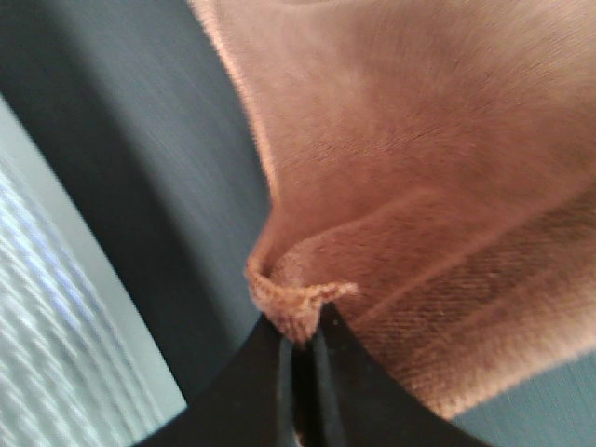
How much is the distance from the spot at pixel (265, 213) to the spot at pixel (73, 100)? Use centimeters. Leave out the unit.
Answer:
11.7
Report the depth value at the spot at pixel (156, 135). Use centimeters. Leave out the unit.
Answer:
23.8
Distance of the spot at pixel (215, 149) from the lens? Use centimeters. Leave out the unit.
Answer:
23.5
